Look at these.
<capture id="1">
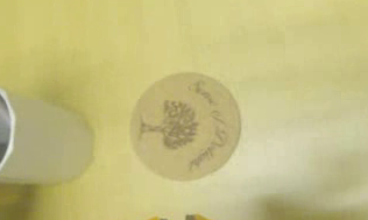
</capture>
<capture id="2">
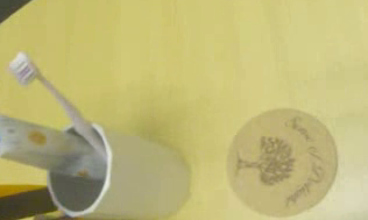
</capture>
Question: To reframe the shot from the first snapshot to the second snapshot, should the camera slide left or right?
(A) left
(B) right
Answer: (A)

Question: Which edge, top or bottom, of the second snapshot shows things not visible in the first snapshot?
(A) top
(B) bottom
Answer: (A)

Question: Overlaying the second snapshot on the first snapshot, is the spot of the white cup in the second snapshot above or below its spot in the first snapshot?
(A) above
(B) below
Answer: (B)

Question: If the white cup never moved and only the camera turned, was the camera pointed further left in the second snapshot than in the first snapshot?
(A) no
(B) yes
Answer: (B)

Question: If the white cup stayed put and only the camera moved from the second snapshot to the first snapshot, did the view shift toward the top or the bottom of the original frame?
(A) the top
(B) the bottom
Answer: (B)

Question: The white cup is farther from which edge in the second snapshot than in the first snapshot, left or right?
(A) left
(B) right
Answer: (A)

